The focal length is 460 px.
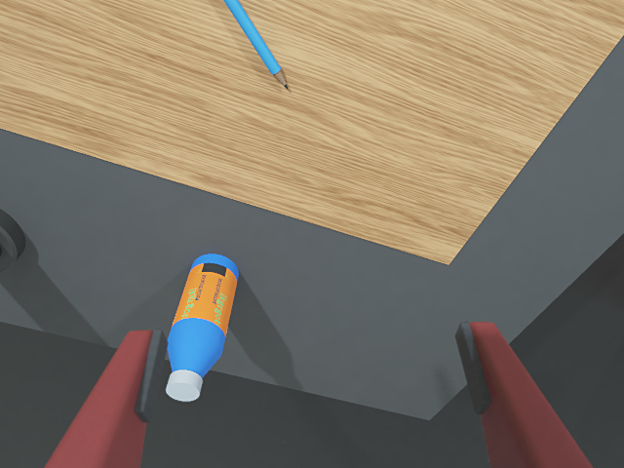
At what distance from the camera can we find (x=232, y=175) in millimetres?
453

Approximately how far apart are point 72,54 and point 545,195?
0.452 meters

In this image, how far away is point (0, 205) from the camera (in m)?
0.484

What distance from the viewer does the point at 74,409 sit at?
1.987m

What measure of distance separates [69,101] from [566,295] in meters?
1.524

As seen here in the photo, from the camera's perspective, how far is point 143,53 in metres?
0.380

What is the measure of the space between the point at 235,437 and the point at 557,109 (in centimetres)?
207.3

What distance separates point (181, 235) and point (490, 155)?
1.071ft

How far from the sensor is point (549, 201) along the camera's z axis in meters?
0.465

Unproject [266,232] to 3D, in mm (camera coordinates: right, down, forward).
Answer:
(-49, -2, 499)

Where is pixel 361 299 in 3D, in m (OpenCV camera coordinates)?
(0.060, 0.080, 0.562)

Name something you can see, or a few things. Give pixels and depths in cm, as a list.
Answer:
- pen (255, 39): 36.3 cm
- bottle (200, 324): 44.3 cm

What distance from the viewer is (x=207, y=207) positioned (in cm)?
47.9

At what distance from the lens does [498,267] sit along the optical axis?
0.523 m

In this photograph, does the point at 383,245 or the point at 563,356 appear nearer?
the point at 383,245

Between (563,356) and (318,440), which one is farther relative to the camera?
(318,440)

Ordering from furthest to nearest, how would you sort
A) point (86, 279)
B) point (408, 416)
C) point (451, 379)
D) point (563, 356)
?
point (408, 416) > point (563, 356) > point (451, 379) > point (86, 279)

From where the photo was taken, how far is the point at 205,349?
17.05 inches
